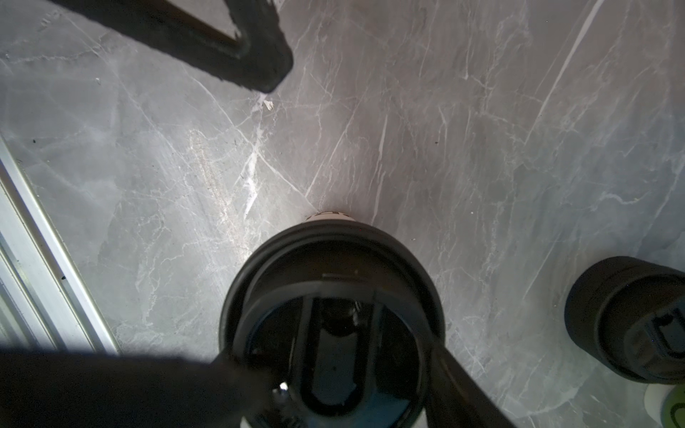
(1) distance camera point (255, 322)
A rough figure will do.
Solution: Roughly 3 in.
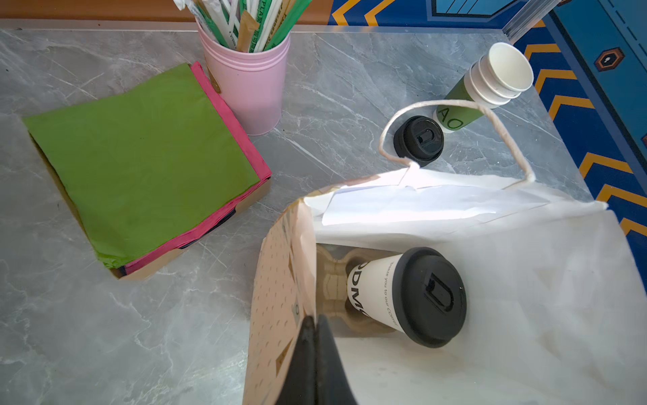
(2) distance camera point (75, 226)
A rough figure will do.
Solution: Roughly 12 in.
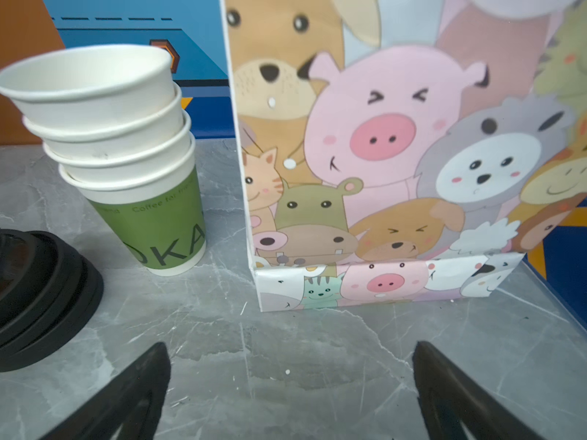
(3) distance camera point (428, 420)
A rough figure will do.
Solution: Roughly 3 in.
